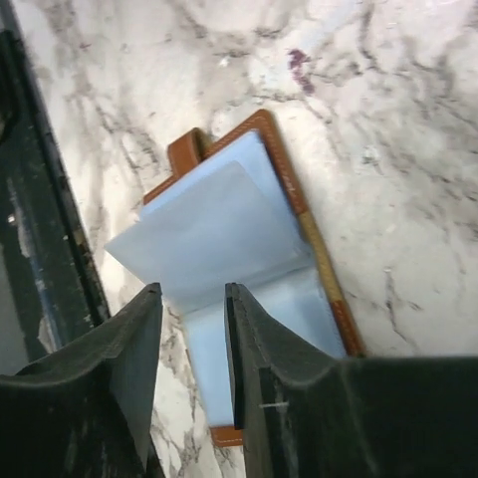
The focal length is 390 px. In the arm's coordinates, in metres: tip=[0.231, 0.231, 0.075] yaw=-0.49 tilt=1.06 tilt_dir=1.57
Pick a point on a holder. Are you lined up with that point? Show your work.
Holder: at (291, 185)
Where the gripper would land if it went straight down: (272, 281)
Gap right in the picture ≈ 0.010 m
Gap up in the picture ≈ 0.046 m
Picture right, in the arm's axes = (cos(yaw), sin(yaw)) = (cos(-0.49), sin(-0.49)) = (0.882, -0.471)
Picture up, in the arm's axes = (-sin(yaw), cos(yaw)) = (0.471, 0.882)
Move = gap right × picture right + gap up × picture up = 0.010 × (0.882, -0.471) + 0.046 × (0.471, 0.882) = (0.030, 0.036) m
New position = tip + move = (0.231, 0.231) + (0.030, 0.036) = (0.261, 0.267) m
Length of the move = √(0.030² + 0.036²) = 0.047 m
Lined up (within 0.02 m)? 0.047 ≥ 0.02, so no
